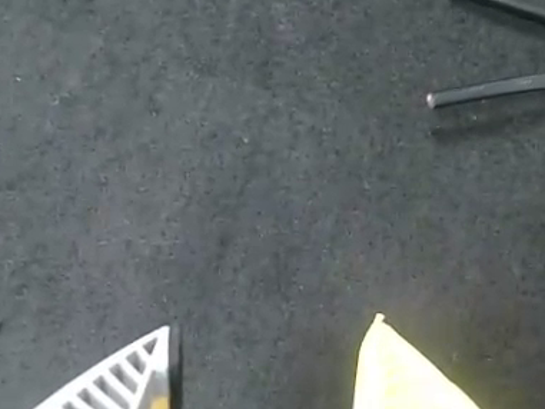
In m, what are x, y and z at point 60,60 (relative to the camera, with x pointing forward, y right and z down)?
(0.210, -0.069, -0.047)

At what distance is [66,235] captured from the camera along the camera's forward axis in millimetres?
190

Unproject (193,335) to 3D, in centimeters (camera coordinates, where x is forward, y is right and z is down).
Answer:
(18.3, -2.2, 3.7)

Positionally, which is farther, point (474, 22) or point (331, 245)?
point (474, 22)

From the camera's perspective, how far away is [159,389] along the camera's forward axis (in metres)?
0.110

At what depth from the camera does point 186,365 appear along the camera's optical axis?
0.589 ft

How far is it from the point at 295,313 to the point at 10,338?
3.24 inches

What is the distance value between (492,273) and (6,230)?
0.144 meters

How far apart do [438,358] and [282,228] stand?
0.187 ft

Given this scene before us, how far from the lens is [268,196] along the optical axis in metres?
0.198

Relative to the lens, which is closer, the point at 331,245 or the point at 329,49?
the point at 331,245

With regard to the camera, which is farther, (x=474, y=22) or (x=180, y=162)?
(x=474, y=22)

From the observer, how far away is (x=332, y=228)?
196mm

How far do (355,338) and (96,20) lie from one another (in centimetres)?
13.2

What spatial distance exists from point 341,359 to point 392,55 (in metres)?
0.099

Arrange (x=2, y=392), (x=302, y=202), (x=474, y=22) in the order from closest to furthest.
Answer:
(x=2, y=392)
(x=302, y=202)
(x=474, y=22)

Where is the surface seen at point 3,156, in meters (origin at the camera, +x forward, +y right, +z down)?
(0.198, -0.084, -0.015)

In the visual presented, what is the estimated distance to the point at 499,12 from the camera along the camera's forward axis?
22.3cm

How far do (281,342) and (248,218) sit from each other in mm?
38

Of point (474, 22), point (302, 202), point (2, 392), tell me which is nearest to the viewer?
point (2, 392)

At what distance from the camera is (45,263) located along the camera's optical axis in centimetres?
18.7

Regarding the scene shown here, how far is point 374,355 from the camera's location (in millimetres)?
121

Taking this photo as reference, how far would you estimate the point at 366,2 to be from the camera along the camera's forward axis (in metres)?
0.222
